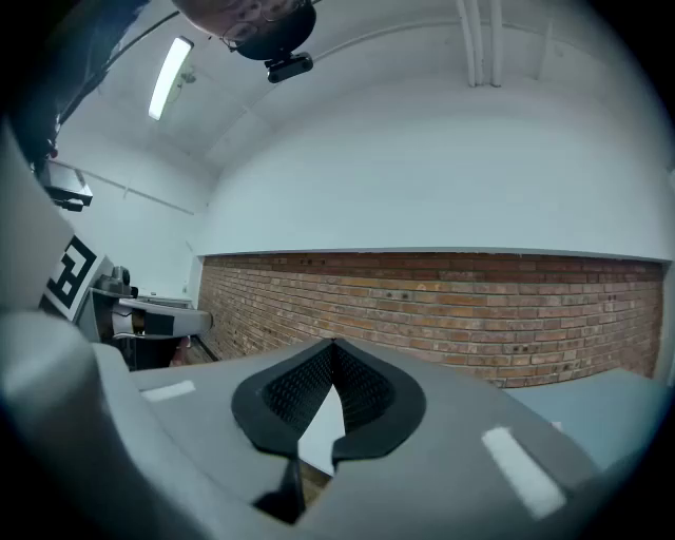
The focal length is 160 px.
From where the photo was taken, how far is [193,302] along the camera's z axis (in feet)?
6.678

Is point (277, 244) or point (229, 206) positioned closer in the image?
point (277, 244)

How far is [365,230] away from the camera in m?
0.759

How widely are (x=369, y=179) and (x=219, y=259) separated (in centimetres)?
204.8

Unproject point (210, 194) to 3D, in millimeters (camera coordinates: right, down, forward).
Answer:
(-2436, -1360, 2440)

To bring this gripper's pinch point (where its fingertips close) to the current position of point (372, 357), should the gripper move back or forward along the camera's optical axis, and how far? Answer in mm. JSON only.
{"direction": "back", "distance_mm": 27}

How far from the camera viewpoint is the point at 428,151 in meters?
0.659

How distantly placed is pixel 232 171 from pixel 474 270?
3043mm

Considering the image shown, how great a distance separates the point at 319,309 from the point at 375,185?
0.786 m

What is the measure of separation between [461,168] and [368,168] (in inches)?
19.23

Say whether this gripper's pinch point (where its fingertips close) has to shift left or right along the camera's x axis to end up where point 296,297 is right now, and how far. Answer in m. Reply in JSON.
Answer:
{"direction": "left", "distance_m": 0.264}

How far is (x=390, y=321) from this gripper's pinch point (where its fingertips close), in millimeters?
733

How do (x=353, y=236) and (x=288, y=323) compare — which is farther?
(x=288, y=323)

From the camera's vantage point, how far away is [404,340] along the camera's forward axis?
69.7cm

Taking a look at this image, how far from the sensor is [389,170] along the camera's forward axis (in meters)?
0.750

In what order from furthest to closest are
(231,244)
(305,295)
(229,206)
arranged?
(229,206)
(231,244)
(305,295)

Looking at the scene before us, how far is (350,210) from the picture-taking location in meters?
0.820

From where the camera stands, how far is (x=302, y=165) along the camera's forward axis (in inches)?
43.75

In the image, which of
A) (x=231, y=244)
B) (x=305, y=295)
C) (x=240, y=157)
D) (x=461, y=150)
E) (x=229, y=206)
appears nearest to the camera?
(x=461, y=150)

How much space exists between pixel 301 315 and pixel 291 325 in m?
0.114

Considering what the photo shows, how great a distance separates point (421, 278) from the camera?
0.712 metres

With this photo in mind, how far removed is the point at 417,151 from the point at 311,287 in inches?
39.77

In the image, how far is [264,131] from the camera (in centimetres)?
164.9

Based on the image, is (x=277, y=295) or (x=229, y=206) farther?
(x=229, y=206)

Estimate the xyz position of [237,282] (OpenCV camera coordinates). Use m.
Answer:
(-1.024, 0.179, 1.488)

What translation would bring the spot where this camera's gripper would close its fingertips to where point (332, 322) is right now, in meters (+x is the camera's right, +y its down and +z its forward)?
(-0.015, 0.281, 0.786)

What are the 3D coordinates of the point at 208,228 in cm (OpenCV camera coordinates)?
(-195.7, -55.9, 200.5)
